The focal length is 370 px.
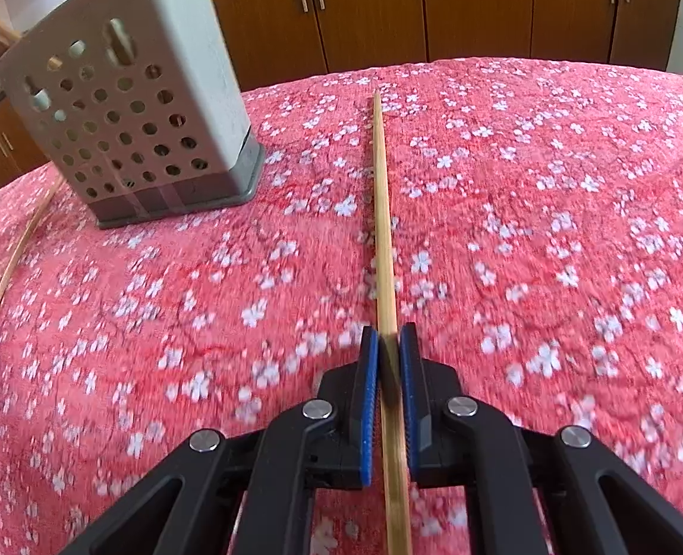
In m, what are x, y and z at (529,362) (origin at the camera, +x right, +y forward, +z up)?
(0.065, 0.114, -0.031)

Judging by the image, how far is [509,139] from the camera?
188 mm

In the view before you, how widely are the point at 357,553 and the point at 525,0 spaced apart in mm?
1477

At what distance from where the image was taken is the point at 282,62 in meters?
1.19

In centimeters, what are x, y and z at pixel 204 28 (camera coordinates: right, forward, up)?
(-7.1, 13.8, 11.6)

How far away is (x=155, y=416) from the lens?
0.13m

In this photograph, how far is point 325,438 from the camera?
0.07 metres

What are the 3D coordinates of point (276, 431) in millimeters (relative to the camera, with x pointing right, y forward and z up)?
(-14, 68, -31)

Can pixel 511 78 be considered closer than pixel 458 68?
Yes

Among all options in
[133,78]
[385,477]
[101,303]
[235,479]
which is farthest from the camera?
[101,303]

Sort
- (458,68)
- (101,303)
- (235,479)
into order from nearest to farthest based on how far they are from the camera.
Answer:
(235,479), (101,303), (458,68)

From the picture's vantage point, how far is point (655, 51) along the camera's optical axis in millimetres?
909

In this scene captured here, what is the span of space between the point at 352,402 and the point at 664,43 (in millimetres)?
1886

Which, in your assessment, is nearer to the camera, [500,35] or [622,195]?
[622,195]

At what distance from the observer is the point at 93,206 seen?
204 millimetres

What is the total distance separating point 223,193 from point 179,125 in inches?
1.87

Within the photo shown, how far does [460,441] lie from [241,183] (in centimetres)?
17.2

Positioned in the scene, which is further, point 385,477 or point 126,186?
point 126,186

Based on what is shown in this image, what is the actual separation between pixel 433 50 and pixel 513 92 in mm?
1158

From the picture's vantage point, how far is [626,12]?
0.81 metres

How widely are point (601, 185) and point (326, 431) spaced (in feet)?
0.59

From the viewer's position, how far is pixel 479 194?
0.546 feet

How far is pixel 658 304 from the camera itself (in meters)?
0.11
